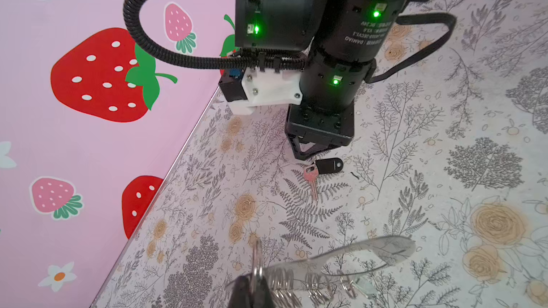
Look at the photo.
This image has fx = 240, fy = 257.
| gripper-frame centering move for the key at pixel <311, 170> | 0.10 meters to the right, 0.11 meters down. |
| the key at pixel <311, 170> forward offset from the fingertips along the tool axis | 0.26 meters. |
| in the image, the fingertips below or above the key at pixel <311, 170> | Below. |
